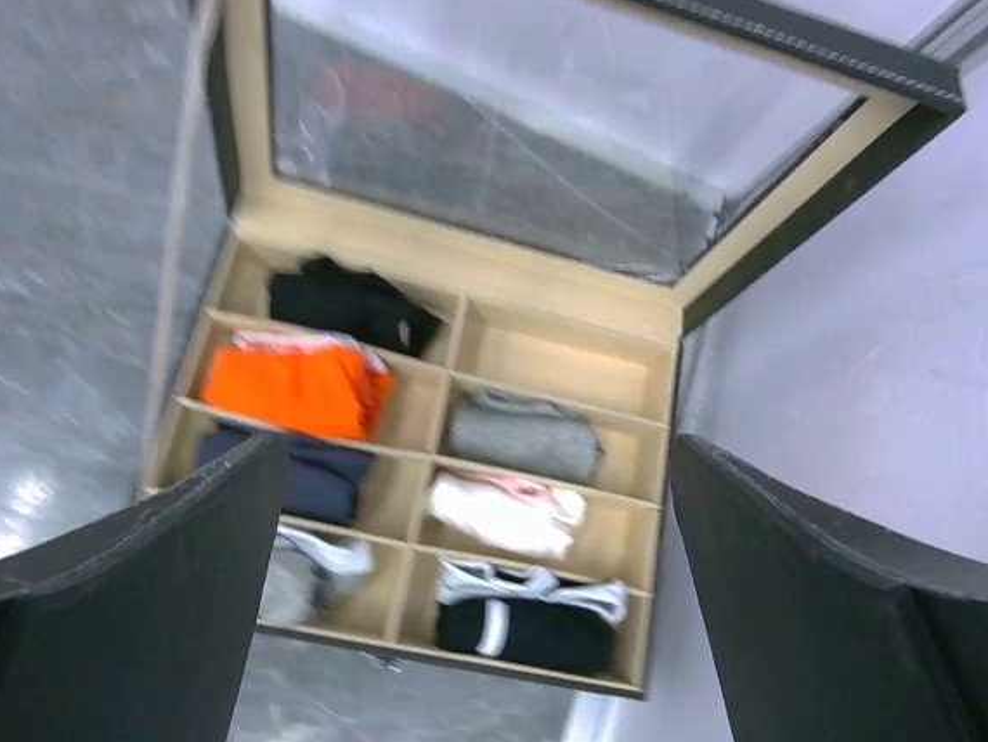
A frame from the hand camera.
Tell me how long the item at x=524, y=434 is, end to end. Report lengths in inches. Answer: About 4.4 inches.
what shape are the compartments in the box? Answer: rectangular
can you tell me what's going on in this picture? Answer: a gripper is held over an open divided wooden box with folded clothes or cloths in all but one of its compartments, with a clear-windowed lid tilted open behind it.
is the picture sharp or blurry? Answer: it's a bit soft and blurry overall, especially toward the left side.
